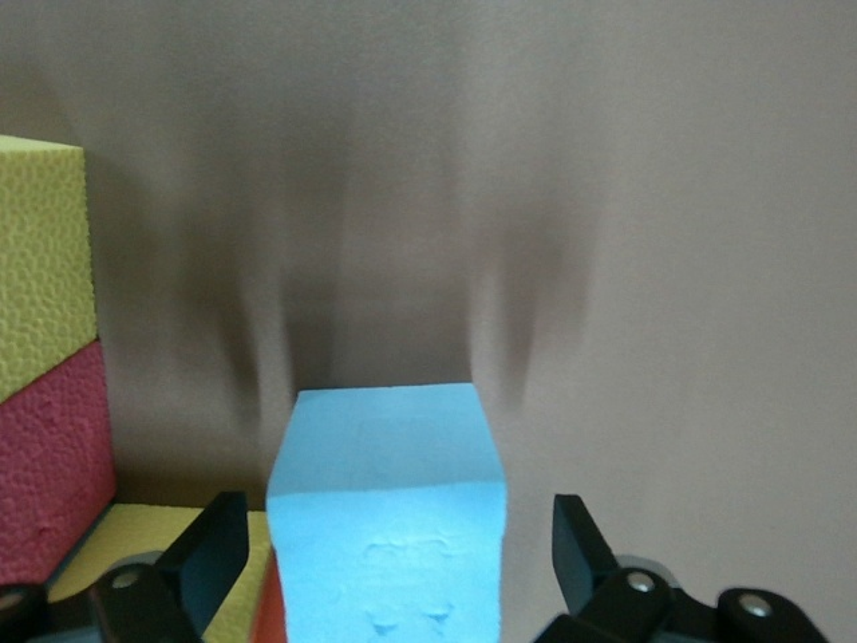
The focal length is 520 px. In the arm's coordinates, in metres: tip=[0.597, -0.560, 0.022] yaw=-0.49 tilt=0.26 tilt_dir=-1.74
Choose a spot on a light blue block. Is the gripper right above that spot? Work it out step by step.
Light blue block: at (386, 524)
Where the gripper would land: (400, 523)
Offset right in the image ~ -0.003 m
Offset up in the image ~ 0.028 m
Image right, in the arm's axes = (cos(yaw), sin(yaw)) = (cos(-0.49), sin(-0.49)) = (0.882, -0.471)
Image up, in the arm's axes = (-sin(yaw), cos(yaw)) = (0.471, 0.882)
Move = offset right * image right + offset up * image up = -0.003 * (0.882, -0.471) + 0.028 * (0.471, 0.882) = (0.011, 0.026) m
Target = tip + move = (0.597, -0.560) + (0.011, 0.026) = (0.608, -0.534) m
Distance to move = sqrt(0.011**2 + 0.026**2) = 0.028 m
Lined up (within 0.02 m)? 0.028 >= 0.02, so no
